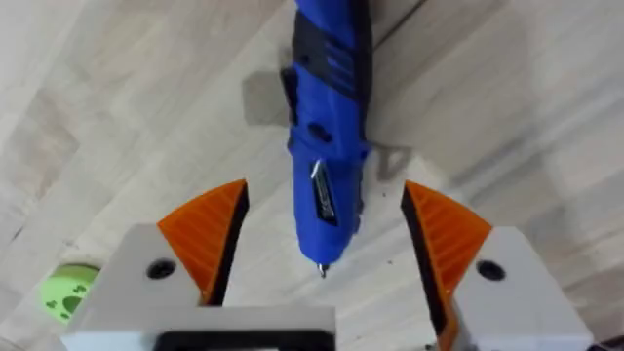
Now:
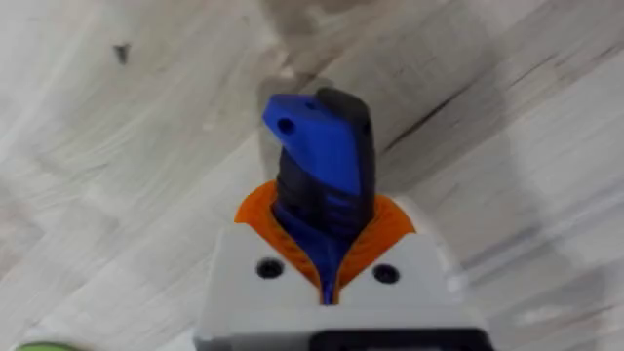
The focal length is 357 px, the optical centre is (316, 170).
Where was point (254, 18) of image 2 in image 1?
out of view
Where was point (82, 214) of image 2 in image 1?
[110, 126]
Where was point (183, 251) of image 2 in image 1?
[196, 164]
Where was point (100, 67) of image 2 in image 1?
out of view
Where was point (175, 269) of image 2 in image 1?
[188, 184]
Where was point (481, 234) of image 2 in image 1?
[467, 146]
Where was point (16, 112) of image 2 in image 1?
[59, 24]
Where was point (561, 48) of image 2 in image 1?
out of view
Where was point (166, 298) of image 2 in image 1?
hidden
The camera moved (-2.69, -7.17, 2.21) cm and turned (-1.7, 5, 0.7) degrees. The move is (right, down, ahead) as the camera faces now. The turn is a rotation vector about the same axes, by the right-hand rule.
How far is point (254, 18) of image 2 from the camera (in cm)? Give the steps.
Same point in image 1: out of view, so can't triangulate
Depth by eye ≈ 17.1 cm
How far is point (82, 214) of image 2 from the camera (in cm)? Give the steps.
Same point in image 1: (110, 126)
Lens distortion: small
With the camera's turn undone = (110, 126) rotated by (1.7, -5, -0.7) degrees = (65, 115)
Parallax in y = 115 − 214 = -99 px
Pixels from centre = 115 − 170 = -55 px
Depth = (focal length × move down − pixels from centre × move ahead) ÷ parallax = (357 × (-7.17) − (-55) × 2.21) ÷ (-99) = (-2559.69 − (-121.55)) ÷ (-99) = -2438.14 ÷ (-99) = 24.6 cm
